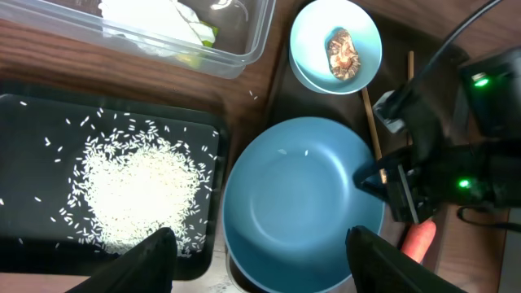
The camera's distance to the small light-blue bowl seen at (328, 15) comes out to thirty-five centimetres.
The small light-blue bowl seen at (328, 15) lies to the gripper's right.
The up/down move of the end effector in its own frame that lines it up with the small light-blue bowl seen at (328, 15) is seven centimetres up.
